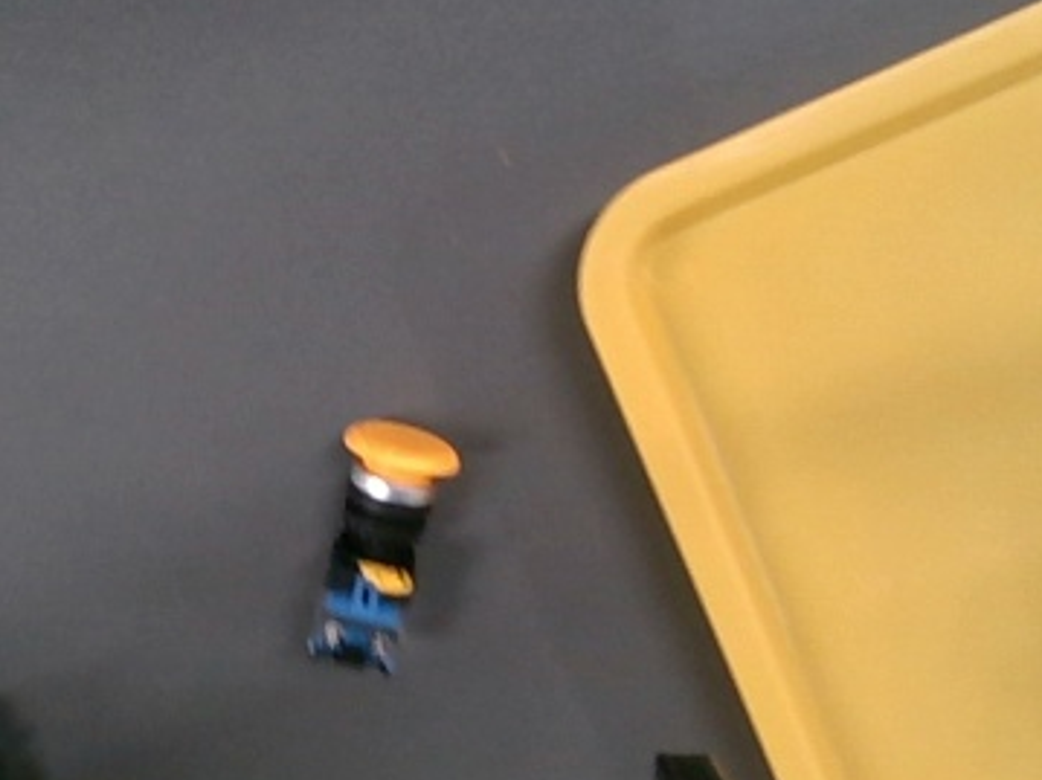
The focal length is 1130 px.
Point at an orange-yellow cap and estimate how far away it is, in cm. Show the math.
Pixel: (404, 453)
Edges: (347, 435), (457, 471)
Span in pixels = sqrt((457 - 347)^2 + (471 - 435)^2) = 116 px
Real span: about 3.8 cm
Distance = focal length * real span / span in pixels = 1130 * 3.8 / 116 = 37.0 cm
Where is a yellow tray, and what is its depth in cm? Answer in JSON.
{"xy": [965, 308], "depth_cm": 37.3}
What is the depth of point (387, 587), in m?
0.366
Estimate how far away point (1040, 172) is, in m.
0.362
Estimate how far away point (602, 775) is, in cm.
41.9
